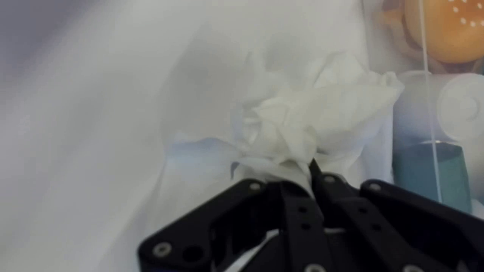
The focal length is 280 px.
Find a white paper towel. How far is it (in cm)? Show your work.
Position in the image: (315, 112)
Edge pixels: (248, 95), (376, 135)
Apparent size = √((376 - 248)² + (135 - 95)²) = 134 px
Real size ≈ 7.2 cm
Distance = focal length × real size / apparent size = 280 × 7.2 / 134 = 15.0 cm
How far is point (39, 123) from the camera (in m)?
0.164
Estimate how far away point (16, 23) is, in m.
0.155
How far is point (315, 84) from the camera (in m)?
0.151
